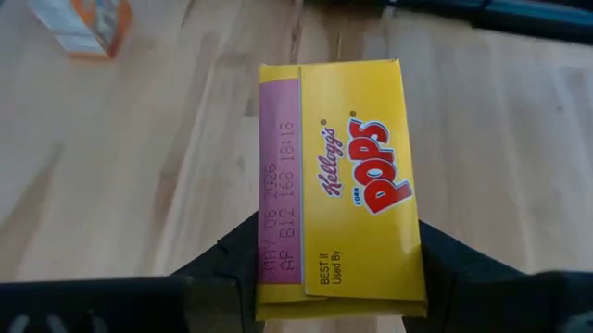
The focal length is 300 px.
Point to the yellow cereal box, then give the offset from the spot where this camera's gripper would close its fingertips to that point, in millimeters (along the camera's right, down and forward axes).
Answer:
(338, 180), offset (-1, -15, -32)

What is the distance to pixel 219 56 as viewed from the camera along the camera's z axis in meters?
0.316

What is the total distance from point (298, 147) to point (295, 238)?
0.024 metres

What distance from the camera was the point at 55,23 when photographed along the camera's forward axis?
0.258 meters

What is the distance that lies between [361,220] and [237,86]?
0.858 ft

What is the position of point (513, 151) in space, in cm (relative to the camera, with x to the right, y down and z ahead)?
(21.7, -1.5, 30.5)

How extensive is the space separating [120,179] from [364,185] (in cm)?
24.8

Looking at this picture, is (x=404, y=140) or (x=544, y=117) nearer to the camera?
(x=404, y=140)

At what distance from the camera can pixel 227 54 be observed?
31.9 centimetres

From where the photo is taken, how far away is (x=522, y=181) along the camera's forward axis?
11.51 inches

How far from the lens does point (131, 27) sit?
1.051 ft

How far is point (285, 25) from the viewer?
1.123 ft

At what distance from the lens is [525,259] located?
0.262 meters

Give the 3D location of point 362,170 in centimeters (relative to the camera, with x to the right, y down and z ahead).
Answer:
(1.6, 0.1, 7.7)

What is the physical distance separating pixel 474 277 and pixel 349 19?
0.356 m

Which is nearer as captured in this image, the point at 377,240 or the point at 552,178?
the point at 377,240

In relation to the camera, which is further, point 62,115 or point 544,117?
point 544,117

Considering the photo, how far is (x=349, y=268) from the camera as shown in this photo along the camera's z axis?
2.73 inches
